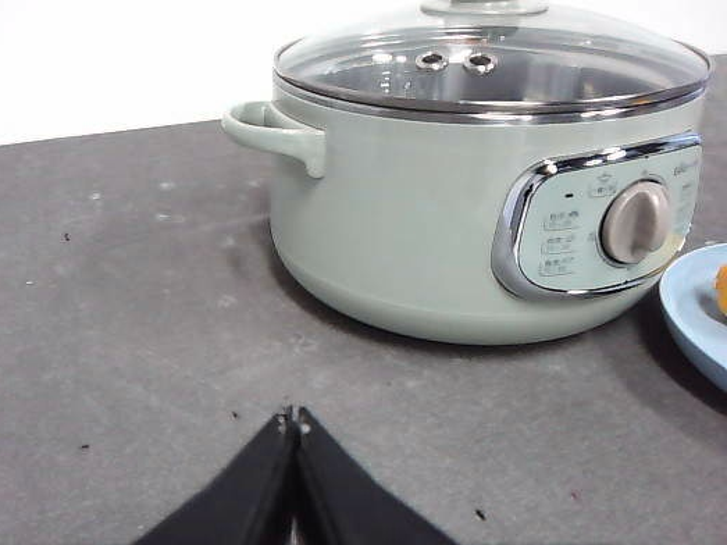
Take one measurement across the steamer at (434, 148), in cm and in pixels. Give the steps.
Actual size ≈ 23.8 cm
Endpoints: (222, 121), (698, 182)
Size in the image = √((698 - 222)² + (182 - 121)²) = 480 px
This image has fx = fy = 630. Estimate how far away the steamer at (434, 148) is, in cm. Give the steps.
Depth = focal length × actual size / size in the image = 630 × 23.8 / 480 = 31.2 cm
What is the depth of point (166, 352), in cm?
36.5
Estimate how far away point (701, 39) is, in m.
0.969
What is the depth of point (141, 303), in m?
0.410
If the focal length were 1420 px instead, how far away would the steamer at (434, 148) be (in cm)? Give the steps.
Depth = focal length × actual size / size in the image = 1420 × 23.8 / 480 = 70.4 cm
